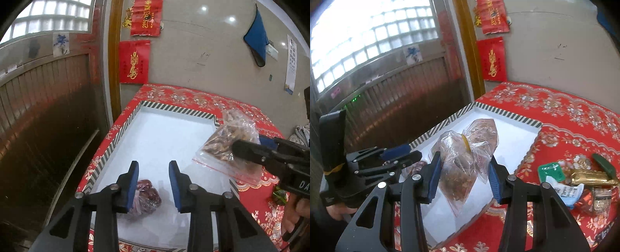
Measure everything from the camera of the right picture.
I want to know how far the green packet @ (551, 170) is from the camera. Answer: 161 mm.
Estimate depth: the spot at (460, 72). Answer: The camera is 635 mm from the spot at (460, 72).
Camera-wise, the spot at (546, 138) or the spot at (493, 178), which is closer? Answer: The spot at (493, 178) is nearer the lens.
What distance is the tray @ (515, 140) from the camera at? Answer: Approximately 261 mm.
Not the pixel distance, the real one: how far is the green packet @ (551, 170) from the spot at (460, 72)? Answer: It's about 638 mm.
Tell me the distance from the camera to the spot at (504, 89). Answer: 499 mm, roughly.
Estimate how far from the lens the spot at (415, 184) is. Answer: It's 68 mm away.
